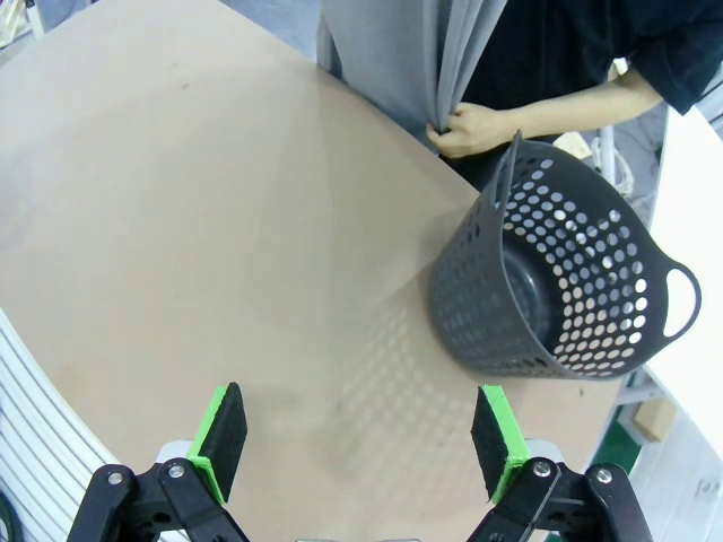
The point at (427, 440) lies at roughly 45cm from the camera.
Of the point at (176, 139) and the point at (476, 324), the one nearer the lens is the point at (476, 324).
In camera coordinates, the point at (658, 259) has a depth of 38cm.
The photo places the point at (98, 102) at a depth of 48cm.
